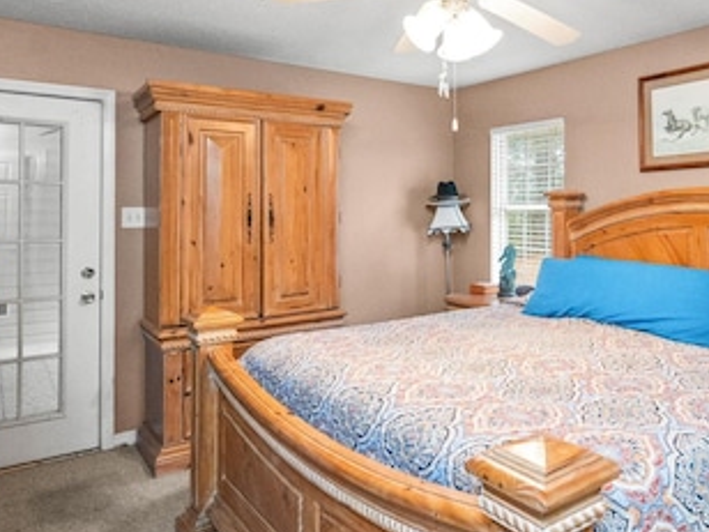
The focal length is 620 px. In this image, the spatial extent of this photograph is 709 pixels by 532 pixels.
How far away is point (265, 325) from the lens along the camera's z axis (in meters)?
3.98

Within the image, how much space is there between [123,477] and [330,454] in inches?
92.2

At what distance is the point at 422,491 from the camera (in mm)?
1410

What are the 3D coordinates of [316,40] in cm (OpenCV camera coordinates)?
(-20, -137, 376)

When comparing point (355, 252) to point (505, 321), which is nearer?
point (505, 321)

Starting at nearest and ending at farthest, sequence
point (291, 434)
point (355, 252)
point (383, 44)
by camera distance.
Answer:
point (291, 434)
point (383, 44)
point (355, 252)

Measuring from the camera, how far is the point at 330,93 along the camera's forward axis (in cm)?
455

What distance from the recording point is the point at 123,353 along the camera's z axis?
4.19m

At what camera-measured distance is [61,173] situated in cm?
396

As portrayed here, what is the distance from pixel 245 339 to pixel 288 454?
192cm

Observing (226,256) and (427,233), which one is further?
(427,233)

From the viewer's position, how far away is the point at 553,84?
4.07 m

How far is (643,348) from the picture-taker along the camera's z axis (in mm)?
2363

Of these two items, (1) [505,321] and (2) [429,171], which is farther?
(2) [429,171]

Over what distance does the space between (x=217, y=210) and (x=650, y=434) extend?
287cm

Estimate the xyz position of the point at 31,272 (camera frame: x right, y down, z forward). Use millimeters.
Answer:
(-1721, 6, 3952)

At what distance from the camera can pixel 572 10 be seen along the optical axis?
2.94 metres

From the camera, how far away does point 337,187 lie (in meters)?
4.28

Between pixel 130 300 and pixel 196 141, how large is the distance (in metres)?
1.11

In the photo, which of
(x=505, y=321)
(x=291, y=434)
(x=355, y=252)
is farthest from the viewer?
(x=355, y=252)

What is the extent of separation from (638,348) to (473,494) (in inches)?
50.4

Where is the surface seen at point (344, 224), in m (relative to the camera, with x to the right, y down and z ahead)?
(-0.04, -0.32, 4.70)

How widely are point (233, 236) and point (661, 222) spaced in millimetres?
2494
